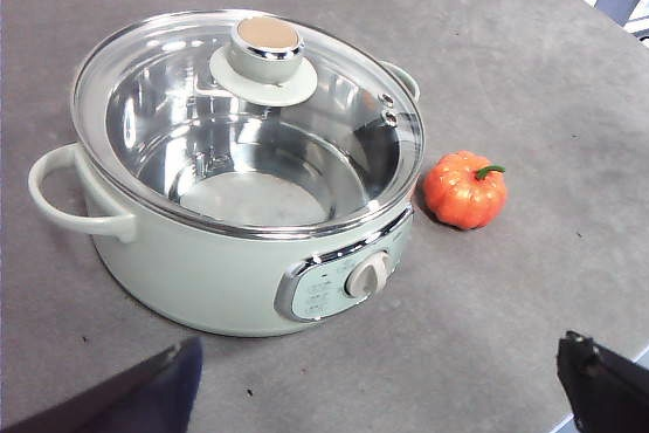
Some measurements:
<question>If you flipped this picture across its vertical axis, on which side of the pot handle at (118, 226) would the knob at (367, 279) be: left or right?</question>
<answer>left</answer>
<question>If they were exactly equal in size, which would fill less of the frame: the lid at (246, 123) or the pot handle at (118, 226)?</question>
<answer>the lid</answer>
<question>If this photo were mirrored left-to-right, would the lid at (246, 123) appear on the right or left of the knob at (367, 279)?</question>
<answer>right</answer>
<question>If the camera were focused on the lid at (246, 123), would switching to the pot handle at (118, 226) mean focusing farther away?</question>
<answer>no</answer>
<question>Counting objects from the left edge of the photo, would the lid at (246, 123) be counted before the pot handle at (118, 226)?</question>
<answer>no</answer>
